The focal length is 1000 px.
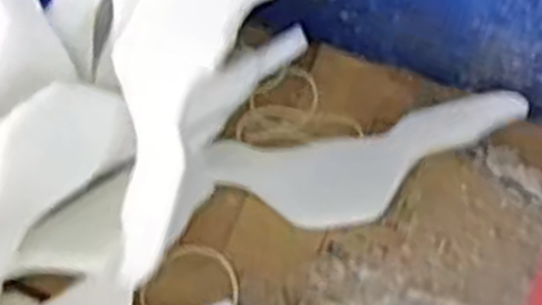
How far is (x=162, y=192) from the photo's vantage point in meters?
0.541

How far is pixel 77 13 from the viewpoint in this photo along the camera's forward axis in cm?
57.2

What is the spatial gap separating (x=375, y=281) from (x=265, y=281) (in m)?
0.065

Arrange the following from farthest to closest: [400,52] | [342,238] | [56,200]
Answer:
[400,52], [342,238], [56,200]

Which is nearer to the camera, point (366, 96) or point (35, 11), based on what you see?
point (35, 11)

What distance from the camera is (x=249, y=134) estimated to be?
0.645m

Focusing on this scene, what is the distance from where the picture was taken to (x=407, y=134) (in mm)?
642

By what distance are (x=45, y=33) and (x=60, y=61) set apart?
0.059 ft

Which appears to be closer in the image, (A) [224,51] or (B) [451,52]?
(A) [224,51]

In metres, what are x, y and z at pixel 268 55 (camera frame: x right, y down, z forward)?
(-0.002, -0.060, 0.613)

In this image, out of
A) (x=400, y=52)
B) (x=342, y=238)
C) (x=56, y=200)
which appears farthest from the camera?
(x=400, y=52)

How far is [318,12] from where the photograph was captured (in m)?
0.670

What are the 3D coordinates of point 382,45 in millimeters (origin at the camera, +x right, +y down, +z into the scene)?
(75, -72, 676)

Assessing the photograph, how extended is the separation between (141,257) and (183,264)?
6.1cm

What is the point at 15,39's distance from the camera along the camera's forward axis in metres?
0.549

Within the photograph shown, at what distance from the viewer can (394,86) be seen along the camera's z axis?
2.248 feet

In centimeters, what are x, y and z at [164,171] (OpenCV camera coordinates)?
(-5.8, 1.0, 54.2)

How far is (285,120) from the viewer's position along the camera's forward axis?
64.8 centimetres

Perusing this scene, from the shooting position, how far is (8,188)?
1.714 ft

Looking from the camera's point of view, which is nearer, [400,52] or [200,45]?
[200,45]

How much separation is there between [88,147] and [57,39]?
0.069m

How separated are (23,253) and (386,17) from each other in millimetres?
281

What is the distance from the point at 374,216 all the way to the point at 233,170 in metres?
0.091
